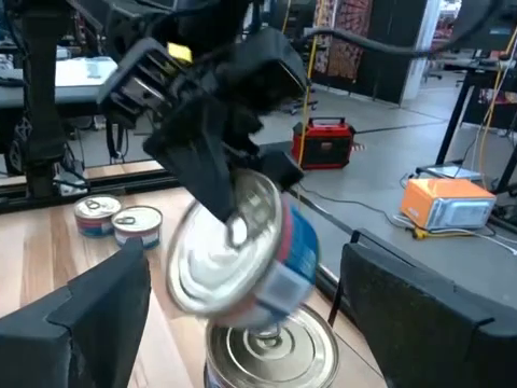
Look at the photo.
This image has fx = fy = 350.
Please work out how wide the blue-and-red-labelled tin located at x=241, y=262 is.
a: 0.78 m
b: 0.37 m
c: 0.08 m
d: 0.17 m
c: 0.08 m
Depth estimate for the blue-and-red-labelled tin located at x=241, y=262, please.
a: 0.18 m
b: 0.08 m
a: 0.18 m
What's the camera depth reading for the top tin located at x=220, y=254?
a: 0.19 m
b: 0.33 m
a: 0.19 m
